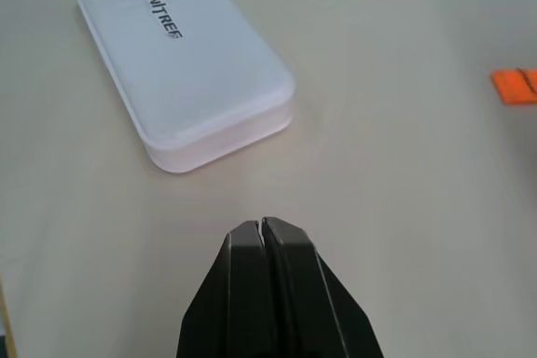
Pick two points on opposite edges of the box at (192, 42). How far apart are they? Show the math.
True span ≈ 6.9 cm
Edge pixels: (114, 80), (245, 18)
Span in pixels = √((245 − 114)² + (80 − 18)²) = 145 px
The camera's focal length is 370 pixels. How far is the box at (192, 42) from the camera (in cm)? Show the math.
Distance = focal length × true span ÷ span in pixels = 370 × 6.9 ÷ 145 = 17.6 cm
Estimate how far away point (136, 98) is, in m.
0.153
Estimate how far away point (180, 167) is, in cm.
15.7
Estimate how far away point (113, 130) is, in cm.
17.9
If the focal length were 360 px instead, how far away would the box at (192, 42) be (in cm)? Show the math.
Distance = focal length × true span ÷ span in pixels = 360 × 6.9 ÷ 145 = 17.1 cm
